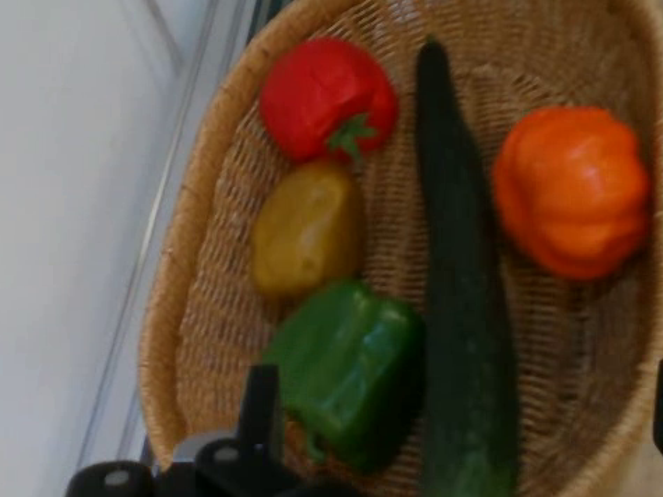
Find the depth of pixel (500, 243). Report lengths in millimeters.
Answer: 453mm
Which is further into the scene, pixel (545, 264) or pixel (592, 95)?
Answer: pixel (592, 95)
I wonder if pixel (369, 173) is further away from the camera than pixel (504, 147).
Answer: yes
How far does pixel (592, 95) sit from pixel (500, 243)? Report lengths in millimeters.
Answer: 97mm
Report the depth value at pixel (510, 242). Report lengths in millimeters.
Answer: 451mm
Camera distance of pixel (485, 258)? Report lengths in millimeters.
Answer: 397mm
